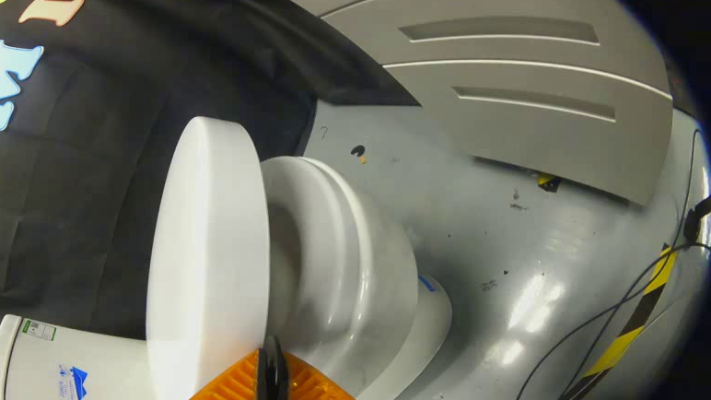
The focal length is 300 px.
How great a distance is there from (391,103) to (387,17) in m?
0.698

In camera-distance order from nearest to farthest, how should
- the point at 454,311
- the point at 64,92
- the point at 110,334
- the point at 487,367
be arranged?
the point at 487,367 < the point at 454,311 < the point at 64,92 < the point at 110,334

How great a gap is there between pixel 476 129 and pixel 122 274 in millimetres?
1188

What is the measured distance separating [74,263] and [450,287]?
1.195 meters

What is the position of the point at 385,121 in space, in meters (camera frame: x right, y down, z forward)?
(0.094, -0.256, 0.838)

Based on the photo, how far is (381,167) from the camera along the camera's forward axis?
0.787m

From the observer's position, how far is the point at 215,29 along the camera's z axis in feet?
2.875

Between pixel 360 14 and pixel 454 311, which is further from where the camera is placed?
pixel 454 311

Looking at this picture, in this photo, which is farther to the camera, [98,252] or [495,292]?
[98,252]

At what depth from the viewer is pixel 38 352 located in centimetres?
20.4

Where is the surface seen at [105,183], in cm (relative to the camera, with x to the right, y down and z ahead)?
(-82.8, -8.8, 76.5)

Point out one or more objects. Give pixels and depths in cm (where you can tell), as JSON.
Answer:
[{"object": "pale grey floor", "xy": [508, 252], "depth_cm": 52.2}, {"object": "yellow-and-black tape strip", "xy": [628, 326]}, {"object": "grey ribbed panel", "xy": [489, 41], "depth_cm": 23.8}, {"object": "tank", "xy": [66, 391], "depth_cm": 18.7}, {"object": "black cloth wall", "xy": [93, 160], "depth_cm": 72.8}, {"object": "bowl", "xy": [361, 290]}]

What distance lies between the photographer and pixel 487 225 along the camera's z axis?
57.1cm

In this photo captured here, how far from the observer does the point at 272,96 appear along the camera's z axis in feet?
3.568

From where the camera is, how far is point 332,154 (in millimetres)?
939

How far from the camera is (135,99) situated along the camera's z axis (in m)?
0.786

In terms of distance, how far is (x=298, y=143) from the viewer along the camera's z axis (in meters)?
1.171

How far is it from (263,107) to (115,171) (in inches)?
24.15
